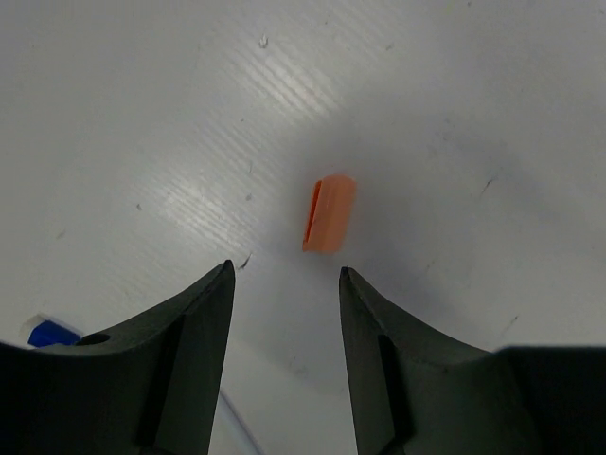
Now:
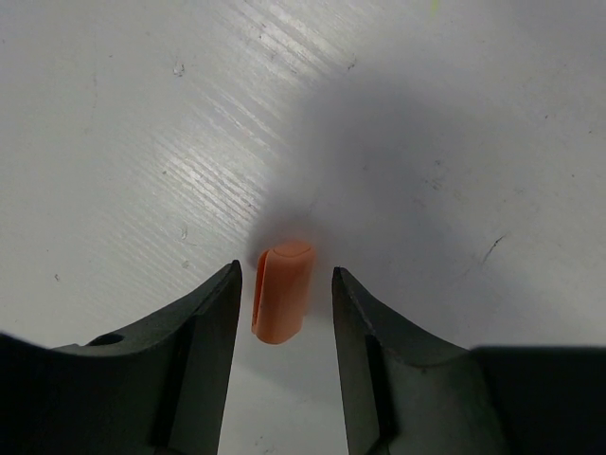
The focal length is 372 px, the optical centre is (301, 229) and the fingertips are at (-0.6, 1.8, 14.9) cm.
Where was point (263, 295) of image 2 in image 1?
[316, 214]
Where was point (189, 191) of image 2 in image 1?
[261, 133]
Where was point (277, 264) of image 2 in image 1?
[331, 186]
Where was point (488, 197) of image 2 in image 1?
[482, 148]
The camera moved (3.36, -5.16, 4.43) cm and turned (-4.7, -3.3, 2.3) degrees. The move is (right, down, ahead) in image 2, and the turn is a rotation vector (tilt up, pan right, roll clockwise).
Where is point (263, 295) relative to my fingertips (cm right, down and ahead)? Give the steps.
Match in image 1: (316, 214)
Lens distortion: small
With the camera's turn undone = (316, 214) rotated by (4.7, 3.3, -2.3) degrees = (336, 182)
Parallax in y = 182 − 295 = -113 px
Pixels from centre = 182 − 229 = -47 px
Depth = (focal length × move down − pixels from centre × move ahead) ÷ parallax = (372 × (-5.16) − (-47) × 4.43) ÷ (-113) = (-1919.52 − (-208.21)) ÷ (-113) = -1711.31 ÷ (-113) = 15.1 cm
Right of the camera = (x − centre x) × depth ÷ focal length = (263 − 301) × 15.1 ÷ 372 = -1.5 cm
Down from the camera = (y − centre y) × depth ÷ focal length = (295 − 229) × 15.1 ÷ 372 = 2.7 cm
From the fingertips = (right, down, depth) − fingertips = (-1.5, 2.7, 15.1) − (-0.6, 1.8, 14.9) = (-0.9, 0.9, 0.2) cm
Between the fingers? yes
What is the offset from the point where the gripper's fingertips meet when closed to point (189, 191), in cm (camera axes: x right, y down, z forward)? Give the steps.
Match in image 1: (261, 133)
Lens distortion: small
With the camera's turn undone = (261, 133) rotated by (4.7, 3.3, -2.3) degrees = (277, 102)
Parallax in y = 102 − 191 = -89 px
Pixels from centre = 102 − 229 = -127 px
Depth = (focal length × move down − pixels from centre × move ahead) ÷ parallax = (372 × (-5.16) − (-127) × 4.43) ÷ (-89) = (-1919.52 − (-562.61)) ÷ (-89) = -1356.91 ÷ (-89) = 15.2 cm
Right of the camera = (x − centre x) × depth ÷ focal length = (189 − 301) × 15.2 ÷ 372 = -4.6 cm
Down from the camera = (y − centre y) × depth ÷ focal length = (191 − 229) × 15.2 ÷ 372 = -1.6 cm
From the fingertips = (right, down, depth) − fingertips = (-4.6, -1.6, 15.2) − (-0.6, 1.8, 14.9) = (-4.0, -3.4, 0.3) cm
Between the fingers? no
